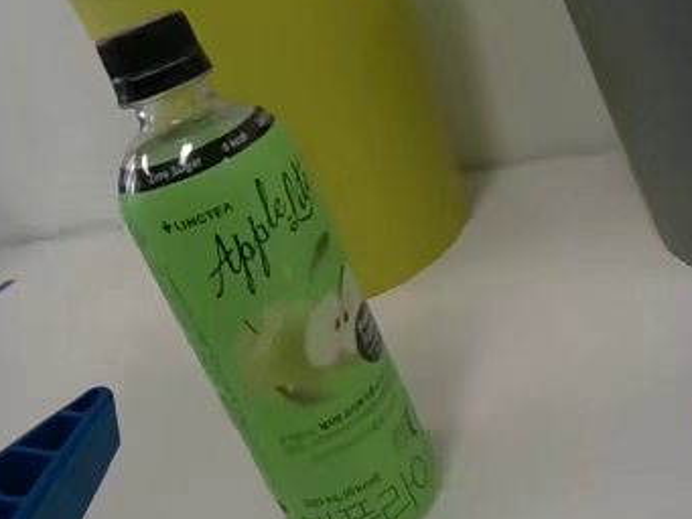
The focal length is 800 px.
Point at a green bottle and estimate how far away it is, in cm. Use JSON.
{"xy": [234, 232], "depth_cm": 24.9}
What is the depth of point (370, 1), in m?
0.444
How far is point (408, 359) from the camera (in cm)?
40.8
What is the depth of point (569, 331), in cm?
38.3
